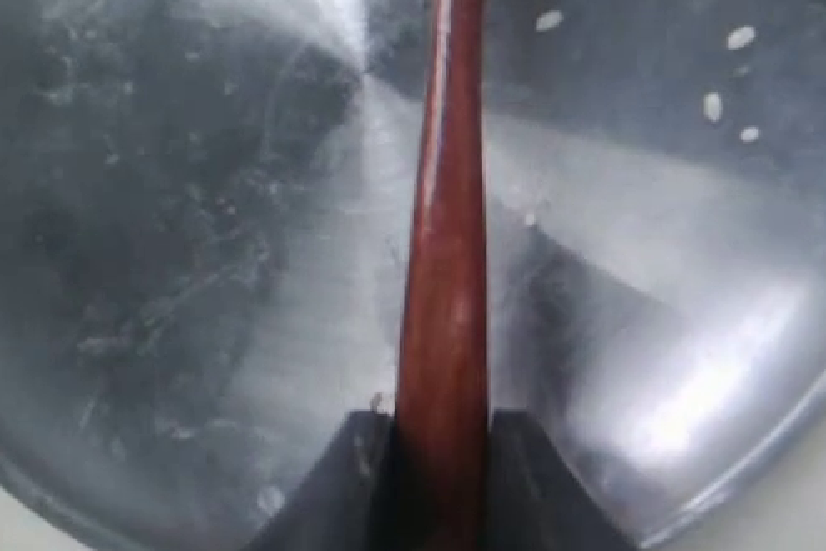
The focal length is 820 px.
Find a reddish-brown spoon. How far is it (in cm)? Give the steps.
Location: (441, 401)
Edge pixels: (410, 249), (483, 251)
Apparent span = √((483 − 410)² + (251 − 249)²) = 73 px
Real span ≈ 1.0 cm
Distance = focal length × real span / apparent span = 820 × 1.0 / 73 = 11.2 cm
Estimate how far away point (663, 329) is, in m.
0.154
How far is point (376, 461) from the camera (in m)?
0.098
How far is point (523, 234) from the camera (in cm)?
15.6
